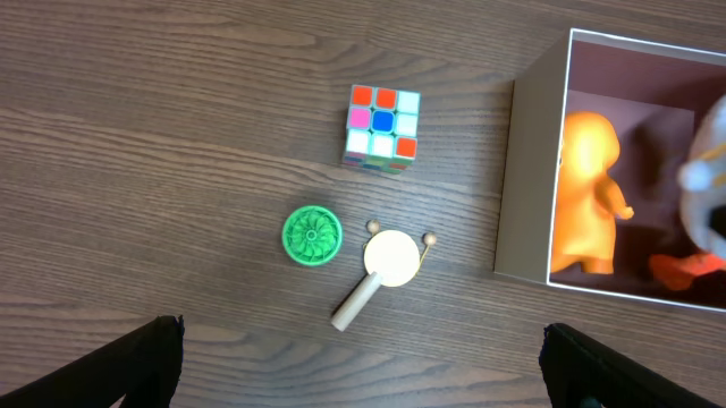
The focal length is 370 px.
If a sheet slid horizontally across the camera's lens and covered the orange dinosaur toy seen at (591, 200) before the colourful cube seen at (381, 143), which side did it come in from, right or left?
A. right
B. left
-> A
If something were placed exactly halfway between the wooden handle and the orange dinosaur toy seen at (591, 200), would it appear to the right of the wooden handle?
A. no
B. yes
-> B
